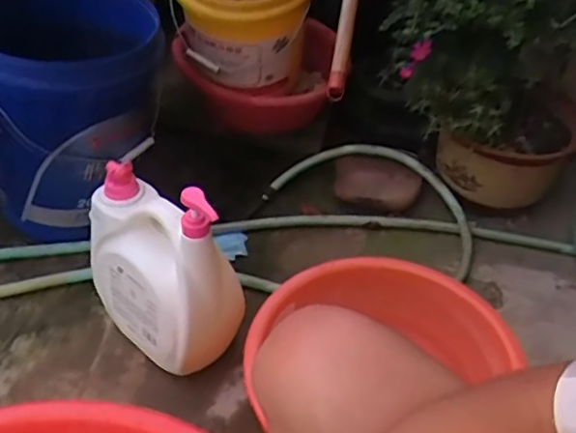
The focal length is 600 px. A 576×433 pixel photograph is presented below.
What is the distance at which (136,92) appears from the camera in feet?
3.287

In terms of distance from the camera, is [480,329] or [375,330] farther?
[480,329]

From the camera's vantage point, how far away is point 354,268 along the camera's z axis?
35.02 inches

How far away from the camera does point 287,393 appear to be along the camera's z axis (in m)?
0.355

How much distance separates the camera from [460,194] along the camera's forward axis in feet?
3.632

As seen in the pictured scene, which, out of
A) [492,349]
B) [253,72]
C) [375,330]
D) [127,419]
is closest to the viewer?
[375,330]

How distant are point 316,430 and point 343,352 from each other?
47 millimetres

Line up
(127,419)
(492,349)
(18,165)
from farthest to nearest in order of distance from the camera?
(18,165), (492,349), (127,419)

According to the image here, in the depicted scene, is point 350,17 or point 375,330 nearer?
point 375,330

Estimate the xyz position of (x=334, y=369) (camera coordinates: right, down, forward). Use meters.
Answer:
(0.027, 0.089, 0.346)

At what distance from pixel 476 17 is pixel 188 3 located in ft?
1.717

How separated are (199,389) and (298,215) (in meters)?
0.399

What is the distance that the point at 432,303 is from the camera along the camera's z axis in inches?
34.02

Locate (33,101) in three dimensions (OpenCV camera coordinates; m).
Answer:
(-0.370, -0.166, 0.867)

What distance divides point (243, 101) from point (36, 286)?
50.8 centimetres

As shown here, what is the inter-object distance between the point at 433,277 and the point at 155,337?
0.414 metres

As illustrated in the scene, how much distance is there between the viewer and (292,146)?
4.241 feet

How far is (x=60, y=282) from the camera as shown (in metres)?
1.005

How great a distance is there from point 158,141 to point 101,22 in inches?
9.51

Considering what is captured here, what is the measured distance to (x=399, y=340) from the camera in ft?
1.226

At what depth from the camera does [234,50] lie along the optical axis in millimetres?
1143

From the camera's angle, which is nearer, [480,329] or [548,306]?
[480,329]

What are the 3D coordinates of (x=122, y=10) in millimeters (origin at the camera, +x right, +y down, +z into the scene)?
(-290, -361, 1044)
